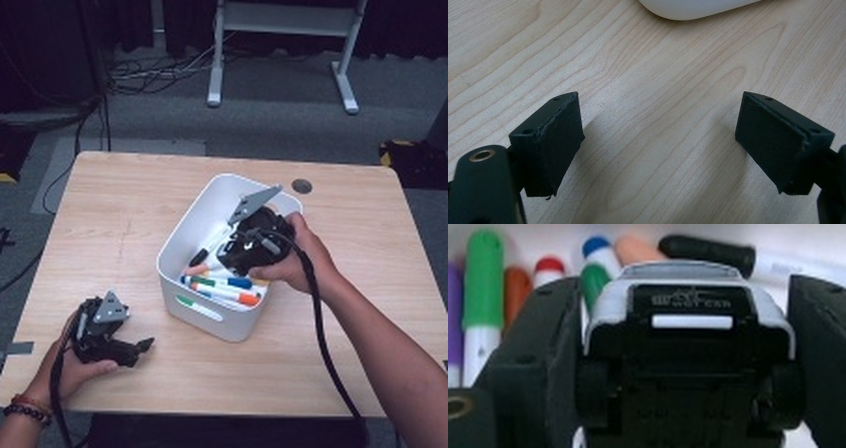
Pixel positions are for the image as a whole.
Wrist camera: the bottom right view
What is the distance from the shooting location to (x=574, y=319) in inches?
3.59

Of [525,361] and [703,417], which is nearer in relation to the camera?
[525,361]

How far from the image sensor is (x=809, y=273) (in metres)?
0.25

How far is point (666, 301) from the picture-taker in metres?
0.09

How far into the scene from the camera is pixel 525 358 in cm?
7.4

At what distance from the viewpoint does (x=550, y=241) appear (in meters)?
0.24

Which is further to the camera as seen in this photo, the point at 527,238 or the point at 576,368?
the point at 527,238

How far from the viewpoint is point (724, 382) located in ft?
0.30

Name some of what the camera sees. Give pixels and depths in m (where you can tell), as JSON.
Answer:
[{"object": "small black toy car", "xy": [680, 396], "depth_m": 0.092}, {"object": "black-capped marker", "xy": [789, 266]}, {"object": "green marker", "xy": [484, 278], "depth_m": 0.212}]

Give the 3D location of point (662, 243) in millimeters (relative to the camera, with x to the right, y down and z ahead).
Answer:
(7, -46, 246)

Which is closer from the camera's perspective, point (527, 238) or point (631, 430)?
point (631, 430)

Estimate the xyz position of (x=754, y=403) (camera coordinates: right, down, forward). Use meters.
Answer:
(0.020, 0.012, 0.095)

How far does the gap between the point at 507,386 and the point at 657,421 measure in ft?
0.11

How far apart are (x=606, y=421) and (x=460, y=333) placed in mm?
135

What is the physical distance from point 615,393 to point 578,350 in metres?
0.01

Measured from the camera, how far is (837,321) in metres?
0.08

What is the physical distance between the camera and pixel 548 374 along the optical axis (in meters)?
0.07
